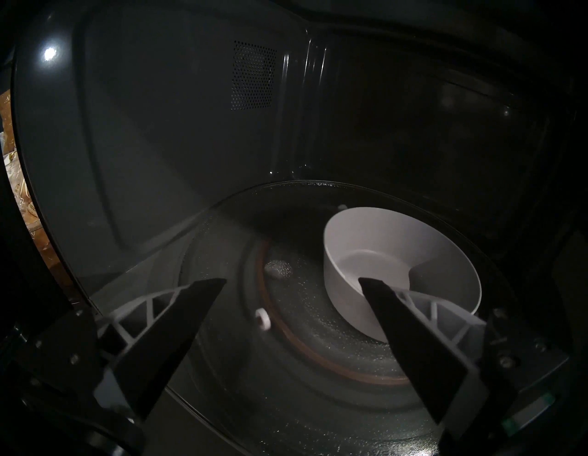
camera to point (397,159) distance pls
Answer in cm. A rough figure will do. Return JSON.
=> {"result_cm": 31}
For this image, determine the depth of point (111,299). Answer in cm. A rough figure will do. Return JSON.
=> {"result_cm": 15}
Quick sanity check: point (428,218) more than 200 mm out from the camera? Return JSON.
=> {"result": true}
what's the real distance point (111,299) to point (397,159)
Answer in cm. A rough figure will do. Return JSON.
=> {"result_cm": 37}
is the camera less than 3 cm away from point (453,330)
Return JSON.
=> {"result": false}
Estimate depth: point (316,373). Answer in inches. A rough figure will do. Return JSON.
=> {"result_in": 5}
